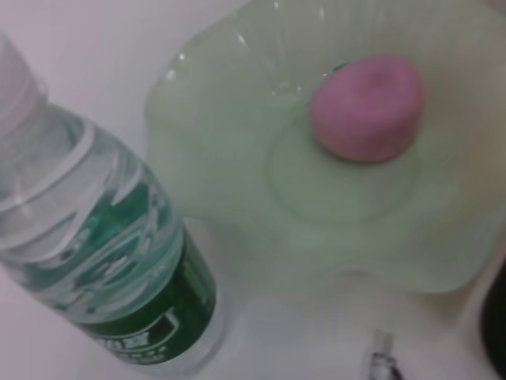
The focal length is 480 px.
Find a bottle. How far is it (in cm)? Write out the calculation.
Pixel: (96, 241)
Opposite edges: (23, 287), (139, 159)
Apparent size = √((139 − 23)² + (287 − 159)²) = 173 px
Physical size ≈ 5.6 cm
Depth = focal length × physical size ÷ apparent size = 480 × 5.6 ÷ 173 = 15.5 cm
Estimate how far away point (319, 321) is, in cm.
23.9
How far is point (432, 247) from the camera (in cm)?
25.2
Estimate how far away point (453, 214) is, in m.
0.258
